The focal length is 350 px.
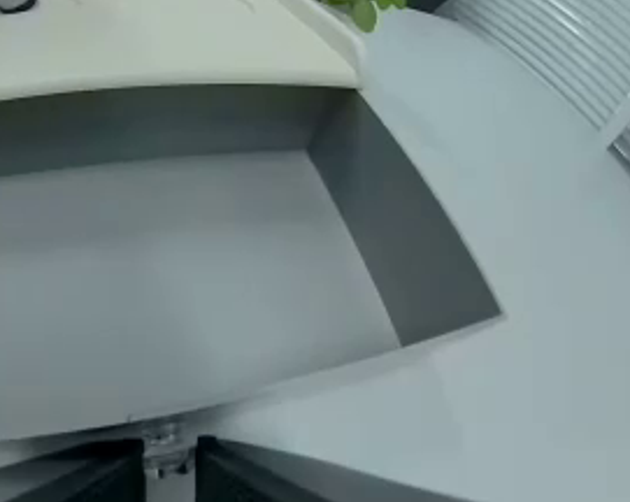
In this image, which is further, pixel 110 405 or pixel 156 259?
pixel 156 259

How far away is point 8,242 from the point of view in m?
0.114

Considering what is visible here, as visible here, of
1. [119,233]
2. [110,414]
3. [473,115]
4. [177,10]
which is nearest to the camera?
[110,414]

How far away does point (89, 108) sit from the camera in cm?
13.0

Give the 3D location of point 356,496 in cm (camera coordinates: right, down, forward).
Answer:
(1.2, 5.1, 6.9)

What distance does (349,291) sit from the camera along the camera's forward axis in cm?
17.9

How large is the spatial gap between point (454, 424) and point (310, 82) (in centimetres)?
16.9

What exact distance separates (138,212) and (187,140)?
0.049 m

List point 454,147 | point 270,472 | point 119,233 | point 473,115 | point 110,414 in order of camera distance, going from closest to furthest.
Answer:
point 270,472 < point 110,414 < point 119,233 < point 454,147 < point 473,115

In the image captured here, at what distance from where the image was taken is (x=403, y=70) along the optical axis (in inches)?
16.81

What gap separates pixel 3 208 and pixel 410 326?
20.3cm

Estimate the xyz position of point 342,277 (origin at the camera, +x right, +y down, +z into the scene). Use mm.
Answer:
(14, 13, 182)

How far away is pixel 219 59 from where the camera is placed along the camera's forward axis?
139mm

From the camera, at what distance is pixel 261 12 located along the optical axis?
189 millimetres

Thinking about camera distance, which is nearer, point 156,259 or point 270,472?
point 270,472

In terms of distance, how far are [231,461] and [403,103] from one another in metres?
0.358

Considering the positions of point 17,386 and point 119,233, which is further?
point 119,233

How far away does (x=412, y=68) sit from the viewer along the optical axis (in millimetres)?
445

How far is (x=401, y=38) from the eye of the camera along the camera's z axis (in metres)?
0.528

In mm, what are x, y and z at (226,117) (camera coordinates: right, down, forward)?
(-42, -70, 174)

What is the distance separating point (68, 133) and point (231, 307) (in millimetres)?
114

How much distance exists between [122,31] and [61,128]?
0.056 meters

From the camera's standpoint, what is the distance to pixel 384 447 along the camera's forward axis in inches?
5.59
